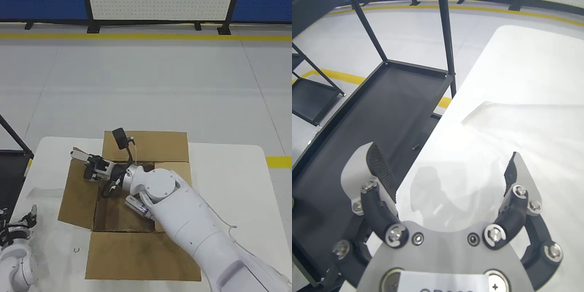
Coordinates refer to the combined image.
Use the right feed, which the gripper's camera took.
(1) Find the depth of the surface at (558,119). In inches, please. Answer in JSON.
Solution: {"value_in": 6.6}
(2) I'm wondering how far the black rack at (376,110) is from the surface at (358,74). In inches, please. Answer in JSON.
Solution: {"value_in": 39.0}
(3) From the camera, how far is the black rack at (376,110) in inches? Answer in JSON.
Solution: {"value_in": 21.0}
